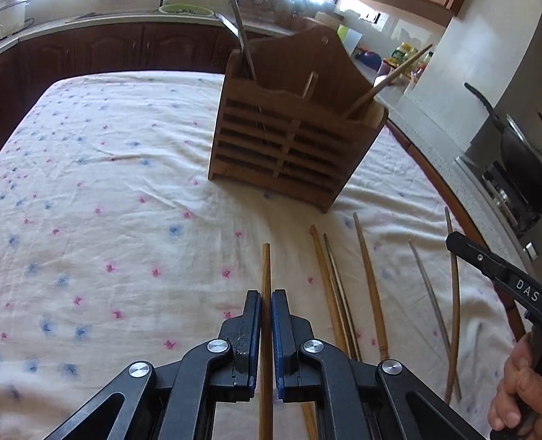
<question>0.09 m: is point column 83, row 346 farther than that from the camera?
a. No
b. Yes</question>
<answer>b</answer>
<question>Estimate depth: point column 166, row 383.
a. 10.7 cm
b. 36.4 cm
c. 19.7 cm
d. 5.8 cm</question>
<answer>d</answer>
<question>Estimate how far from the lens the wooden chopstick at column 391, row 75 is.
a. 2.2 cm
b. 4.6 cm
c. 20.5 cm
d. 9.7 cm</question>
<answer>c</answer>
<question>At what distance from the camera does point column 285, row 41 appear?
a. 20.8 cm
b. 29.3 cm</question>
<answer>a</answer>
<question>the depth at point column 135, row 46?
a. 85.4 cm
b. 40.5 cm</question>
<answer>a</answer>
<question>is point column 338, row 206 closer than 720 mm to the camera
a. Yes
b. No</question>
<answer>a</answer>
